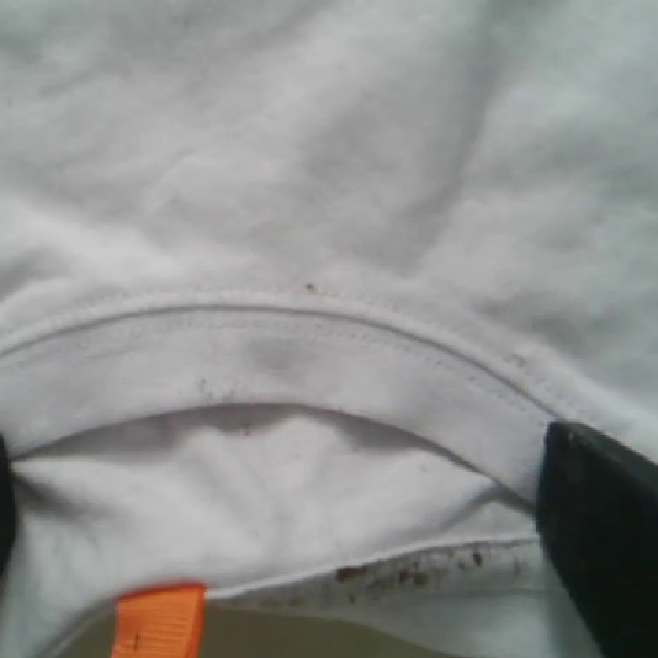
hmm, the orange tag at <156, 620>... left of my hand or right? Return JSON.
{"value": "left"}
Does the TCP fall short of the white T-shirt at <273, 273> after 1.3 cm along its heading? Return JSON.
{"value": true}
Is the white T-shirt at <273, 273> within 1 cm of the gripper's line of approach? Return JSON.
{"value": false}
